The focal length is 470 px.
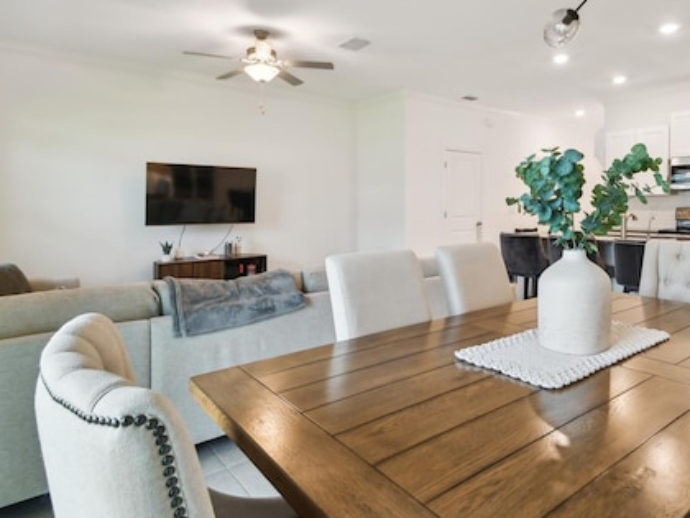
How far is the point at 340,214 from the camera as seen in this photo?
6607 millimetres

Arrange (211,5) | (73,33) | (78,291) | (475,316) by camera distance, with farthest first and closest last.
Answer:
(73,33) → (211,5) → (78,291) → (475,316)

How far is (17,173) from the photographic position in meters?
4.83

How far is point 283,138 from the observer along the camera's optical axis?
6116 mm

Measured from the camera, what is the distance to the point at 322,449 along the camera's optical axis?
945 millimetres

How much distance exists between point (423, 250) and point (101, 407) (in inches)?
228

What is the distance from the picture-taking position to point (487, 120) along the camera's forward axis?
665cm

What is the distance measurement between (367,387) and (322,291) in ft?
5.35

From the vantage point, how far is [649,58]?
13.7 feet

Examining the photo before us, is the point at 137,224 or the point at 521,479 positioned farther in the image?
the point at 137,224

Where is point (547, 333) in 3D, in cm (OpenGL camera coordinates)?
(65, -23, -144)

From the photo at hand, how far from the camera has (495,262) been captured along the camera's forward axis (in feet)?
7.35

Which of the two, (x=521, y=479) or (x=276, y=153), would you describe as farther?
(x=276, y=153)

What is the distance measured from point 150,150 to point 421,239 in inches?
130

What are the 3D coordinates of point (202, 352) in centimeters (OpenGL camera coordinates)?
(-66, -44, -241)

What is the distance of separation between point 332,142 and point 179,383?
4672mm

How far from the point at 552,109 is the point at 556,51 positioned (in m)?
2.64

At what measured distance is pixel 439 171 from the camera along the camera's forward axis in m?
6.24

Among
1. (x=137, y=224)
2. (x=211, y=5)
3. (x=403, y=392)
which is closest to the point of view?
(x=403, y=392)

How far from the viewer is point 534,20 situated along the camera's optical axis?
3.50 metres

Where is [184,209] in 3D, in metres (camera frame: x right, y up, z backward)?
(-1.70, 0.55, -5.41)

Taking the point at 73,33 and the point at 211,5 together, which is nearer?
the point at 211,5

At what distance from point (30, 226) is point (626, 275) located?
5.37m
